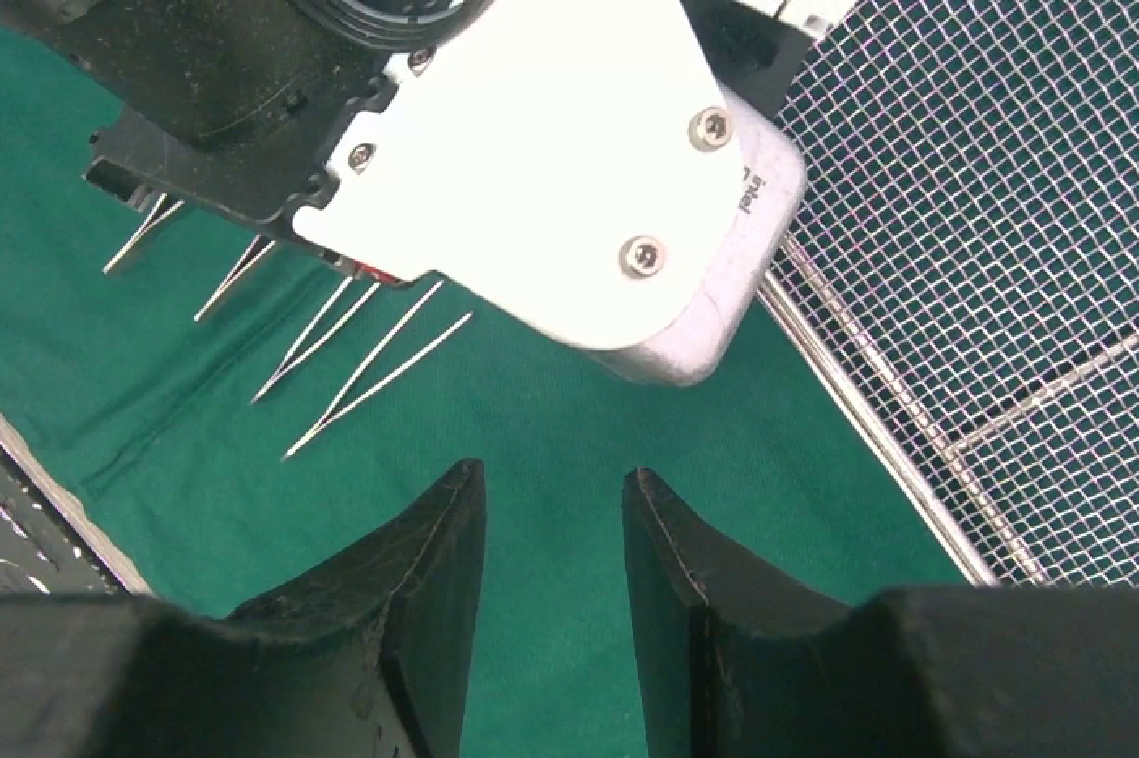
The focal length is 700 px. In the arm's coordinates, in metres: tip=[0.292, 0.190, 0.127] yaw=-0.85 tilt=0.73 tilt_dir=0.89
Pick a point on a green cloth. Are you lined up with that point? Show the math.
Green cloth: pixel (122, 384)
Where the gripper would land if lowered vertically: (601, 400)
Error right in the image ≈ -0.201 m
Error up in the image ≈ 0.003 m
Image right, in the arm's axes = (cos(yaw), sin(yaw)) = (cos(-0.85), sin(-0.85)) = (0.660, -0.751)
Image up, in the arm's axes = (-sin(yaw), cos(yaw)) = (0.751, 0.660)
Move = error right * image right + error up * image up = -0.201 * (0.660, -0.751) + 0.003 * (0.751, 0.660) = (-0.130, 0.153) m
New position = tip + move = (0.292, 0.190) + (-0.130, 0.153) = (0.162, 0.343) m
Distance to move = sqrt((-0.130)^2 + 0.153^2) = 0.201 m
Lined up (within 0.02 m)? 0.201 >= 0.02, so no
